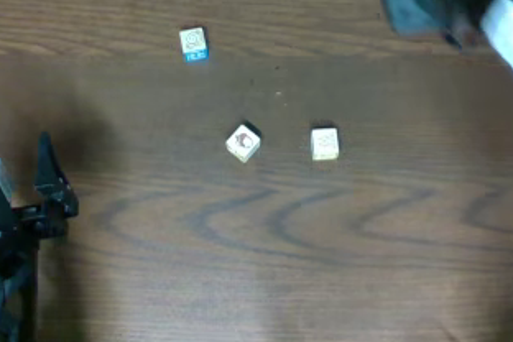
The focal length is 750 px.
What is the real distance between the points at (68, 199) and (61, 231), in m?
0.032
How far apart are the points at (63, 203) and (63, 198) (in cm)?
0.8
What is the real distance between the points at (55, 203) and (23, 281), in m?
0.078
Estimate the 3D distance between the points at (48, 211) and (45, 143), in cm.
7.6
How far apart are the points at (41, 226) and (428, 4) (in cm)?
40.5
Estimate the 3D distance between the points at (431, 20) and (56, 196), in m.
0.382
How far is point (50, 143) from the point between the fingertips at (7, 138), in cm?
4.5
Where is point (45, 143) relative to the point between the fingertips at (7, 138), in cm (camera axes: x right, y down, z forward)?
4.4, 0.4, -2.2
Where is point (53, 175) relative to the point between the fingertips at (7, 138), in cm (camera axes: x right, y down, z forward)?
6.0, 3.1, -5.4
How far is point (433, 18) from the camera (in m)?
0.660
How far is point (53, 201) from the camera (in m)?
0.709
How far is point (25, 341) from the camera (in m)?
0.658
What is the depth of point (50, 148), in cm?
74.1
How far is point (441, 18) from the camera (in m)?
0.659
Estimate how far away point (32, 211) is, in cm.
69.1
